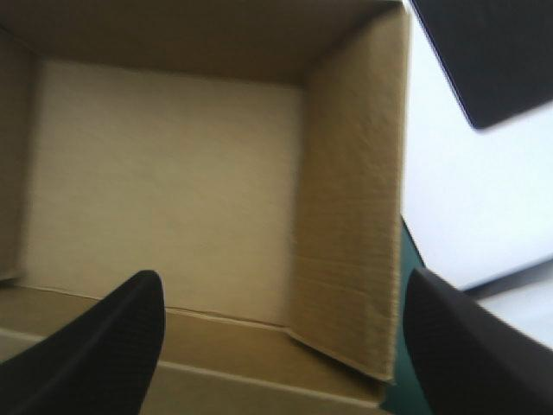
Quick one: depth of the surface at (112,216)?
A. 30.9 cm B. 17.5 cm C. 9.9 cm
A

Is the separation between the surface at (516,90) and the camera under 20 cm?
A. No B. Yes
A

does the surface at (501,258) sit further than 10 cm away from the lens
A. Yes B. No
A

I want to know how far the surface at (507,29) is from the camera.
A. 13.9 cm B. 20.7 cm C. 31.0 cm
C

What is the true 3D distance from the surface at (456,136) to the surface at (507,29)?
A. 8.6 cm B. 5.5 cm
A

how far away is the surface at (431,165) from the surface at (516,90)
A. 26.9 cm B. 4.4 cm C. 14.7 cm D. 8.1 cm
D

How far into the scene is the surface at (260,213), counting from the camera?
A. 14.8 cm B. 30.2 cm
B

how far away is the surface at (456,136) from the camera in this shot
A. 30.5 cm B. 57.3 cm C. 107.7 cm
A

